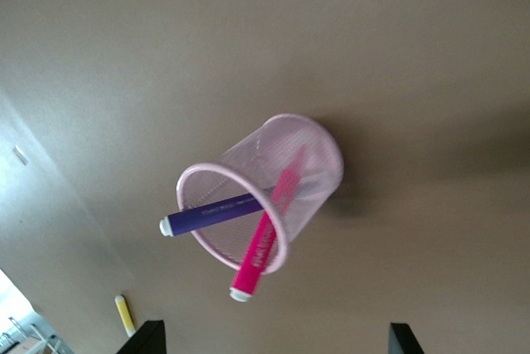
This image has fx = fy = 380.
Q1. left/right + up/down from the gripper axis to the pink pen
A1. 0.020m to the left and 0.010m up in the gripper's own frame.

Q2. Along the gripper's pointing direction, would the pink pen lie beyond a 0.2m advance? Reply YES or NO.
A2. NO

